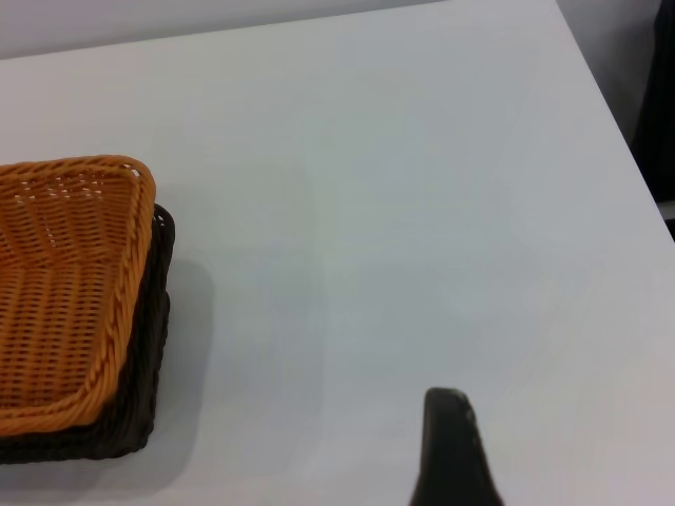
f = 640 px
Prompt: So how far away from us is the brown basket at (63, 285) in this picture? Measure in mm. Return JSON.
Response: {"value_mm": 521}

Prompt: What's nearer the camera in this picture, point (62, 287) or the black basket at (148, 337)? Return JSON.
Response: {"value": "black basket at (148, 337)"}

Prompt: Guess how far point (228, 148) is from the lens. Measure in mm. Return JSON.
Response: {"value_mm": 645}

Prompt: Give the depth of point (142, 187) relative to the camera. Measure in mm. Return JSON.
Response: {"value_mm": 445}

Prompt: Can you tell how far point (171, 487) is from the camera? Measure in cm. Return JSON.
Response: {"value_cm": 47.2}

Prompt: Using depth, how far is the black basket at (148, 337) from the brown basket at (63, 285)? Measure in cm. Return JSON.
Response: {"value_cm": 12.7}

